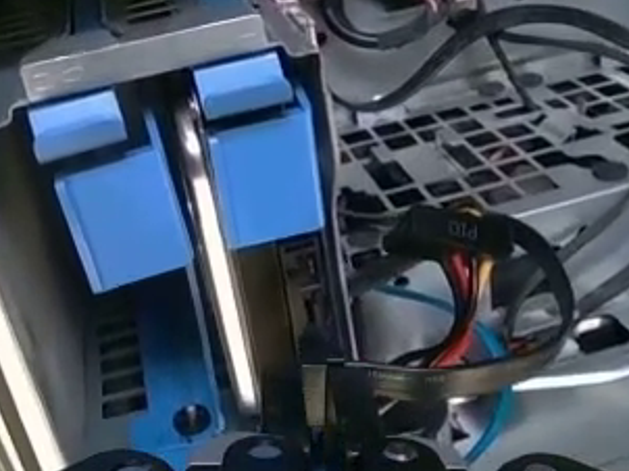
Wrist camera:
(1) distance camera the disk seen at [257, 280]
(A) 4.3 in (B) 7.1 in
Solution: B
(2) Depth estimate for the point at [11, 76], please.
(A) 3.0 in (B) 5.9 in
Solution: B
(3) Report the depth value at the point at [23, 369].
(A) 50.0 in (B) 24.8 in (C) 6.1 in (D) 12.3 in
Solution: C
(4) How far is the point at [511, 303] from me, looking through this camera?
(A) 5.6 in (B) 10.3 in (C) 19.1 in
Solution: B
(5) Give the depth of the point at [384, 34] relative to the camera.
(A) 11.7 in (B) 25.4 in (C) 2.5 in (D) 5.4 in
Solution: A
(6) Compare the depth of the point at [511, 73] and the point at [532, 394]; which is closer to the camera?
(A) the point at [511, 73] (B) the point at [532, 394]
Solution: B
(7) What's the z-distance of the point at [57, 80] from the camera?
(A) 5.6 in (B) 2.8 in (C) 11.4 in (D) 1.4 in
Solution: A
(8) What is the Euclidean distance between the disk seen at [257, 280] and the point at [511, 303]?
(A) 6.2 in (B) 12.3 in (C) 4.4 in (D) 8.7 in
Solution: C
